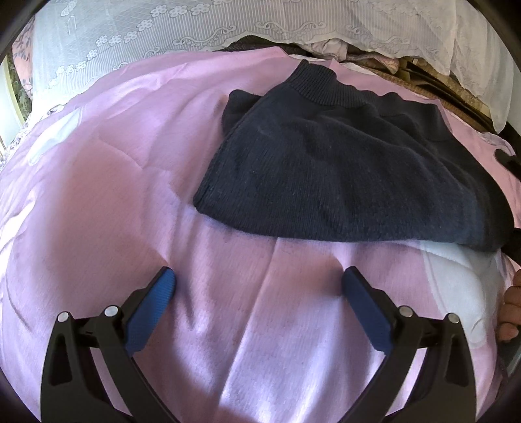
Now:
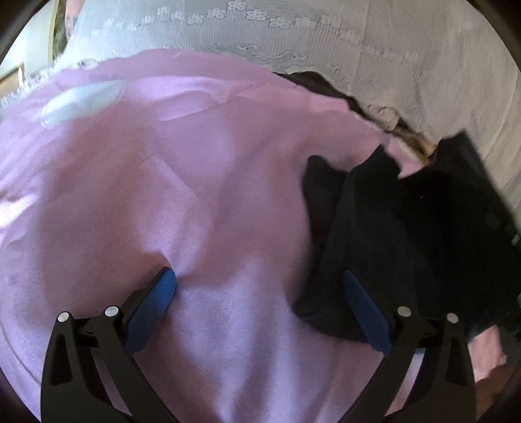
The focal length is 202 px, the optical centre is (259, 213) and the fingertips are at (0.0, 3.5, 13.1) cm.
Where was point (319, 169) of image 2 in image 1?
[239, 100]
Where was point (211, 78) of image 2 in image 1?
[147, 75]
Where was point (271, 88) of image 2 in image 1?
[200, 62]
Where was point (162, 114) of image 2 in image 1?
[107, 116]
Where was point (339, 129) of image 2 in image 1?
[269, 71]
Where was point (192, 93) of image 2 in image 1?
[132, 92]
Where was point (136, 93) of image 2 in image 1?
[91, 110]
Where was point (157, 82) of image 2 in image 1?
[105, 96]
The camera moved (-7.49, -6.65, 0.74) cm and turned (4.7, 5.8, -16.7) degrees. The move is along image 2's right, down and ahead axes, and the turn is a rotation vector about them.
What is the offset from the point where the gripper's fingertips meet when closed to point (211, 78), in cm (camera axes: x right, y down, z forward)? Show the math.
Match in image 1: (147, 75)
Lens distortion: too large to triangulate
Estimated depth ≈ 21.9 cm
Right of the camera ≈ -6.4 cm
Down from the camera ≈ -17.9 cm
Offset = (right, down, depth) - fingertips = (-6.4, -17.9, 21.9) - (0.0, 3.5, 13.1) = (-6.4, -21.4, 8.8) cm
Is that point where the fingertips would close? no
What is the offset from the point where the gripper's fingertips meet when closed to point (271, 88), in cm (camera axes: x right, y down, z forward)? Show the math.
Match in image 1: (200, 62)
Lens distortion: too large to triangulate
Estimated depth ≈ 27.0 cm
Right of the camera ≈ 1.9 cm
Down from the camera ≈ -19.4 cm
Offset = (right, down, depth) - fingertips = (1.9, -19.4, 27.0) - (0.0, 3.5, 13.1) = (1.9, -22.9, 13.9) cm
Is that point where the fingertips would close? no
